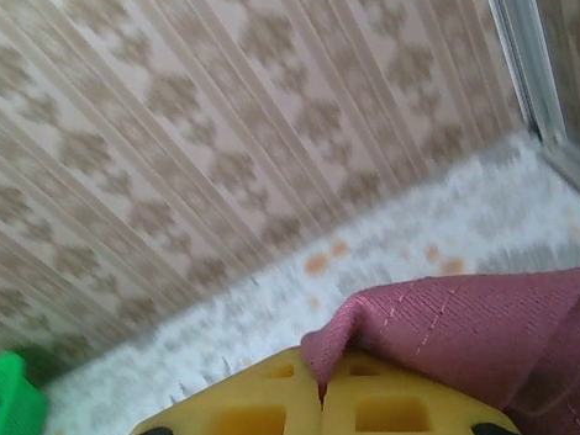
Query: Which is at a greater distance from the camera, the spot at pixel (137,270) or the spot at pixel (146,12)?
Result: The spot at pixel (137,270).
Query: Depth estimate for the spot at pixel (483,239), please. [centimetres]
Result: Roughly 58.3 centimetres.
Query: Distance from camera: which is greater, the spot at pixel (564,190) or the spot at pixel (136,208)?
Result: The spot at pixel (136,208).
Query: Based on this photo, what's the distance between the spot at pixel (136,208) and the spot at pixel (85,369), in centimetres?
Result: Roughly 31.5 centimetres.
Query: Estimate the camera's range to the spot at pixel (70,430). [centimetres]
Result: Roughly 74.7 centimetres.
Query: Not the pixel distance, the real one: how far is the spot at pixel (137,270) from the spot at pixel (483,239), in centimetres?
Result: Roughly 51.6 centimetres.
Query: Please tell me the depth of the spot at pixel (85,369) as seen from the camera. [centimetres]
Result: Roughly 82.9 centimetres.
